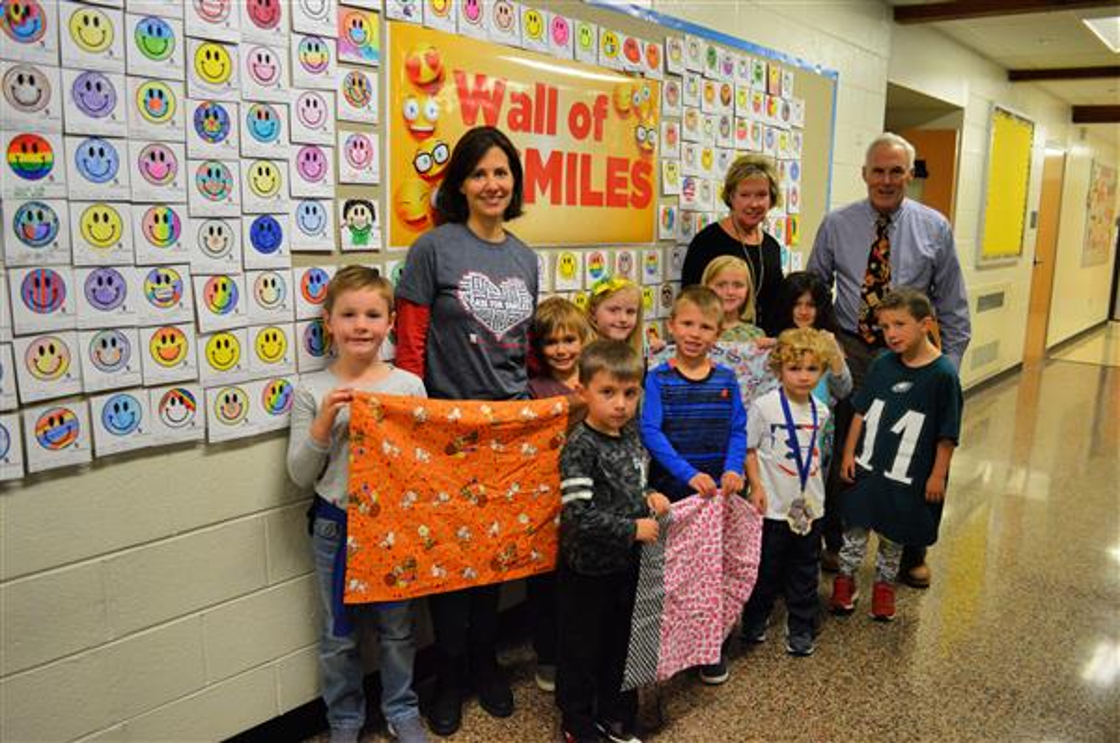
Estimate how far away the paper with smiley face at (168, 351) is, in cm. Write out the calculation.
Edge pixels: (167, 325), (172, 383)
Real size ≈ 13.2 cm
Size in pixels = √((172 − 167)² + (383 − 325)²) = 58 px
Focal length ≈ 830 px
Depth = focal length × real size ÷ size in pixels = 830 × 13.2 ÷ 58 = 188.9 cm
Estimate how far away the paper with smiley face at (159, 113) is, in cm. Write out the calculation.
Edge pixels: (155, 79), (155, 140)
Real size ≈ 13.2 cm
Size in pixels = 140 − 79 = 61 px
Depth = focal length × real size ÷ size in pixels = 830 × 13.2 ÷ 61 = 179.6 cm
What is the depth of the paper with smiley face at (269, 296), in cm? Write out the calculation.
Edge pixels: (269, 270), (269, 323)
Real size ≈ 13.2 cm
Size in pixels = 323 − 270 = 53 px
Depth = focal length × real size ÷ size in pixels = 830 × 13.2 ÷ 53 = 206.7 cm
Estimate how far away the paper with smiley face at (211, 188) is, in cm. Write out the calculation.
Edge pixels: (214, 160), (214, 217)
Real size ≈ 12.9 cm
Size in pixels = 217 − 160 = 57 px
Depth = focal length × real size ÷ size in pixels = 830 × 12.9 ÷ 57 = 187.8 cm
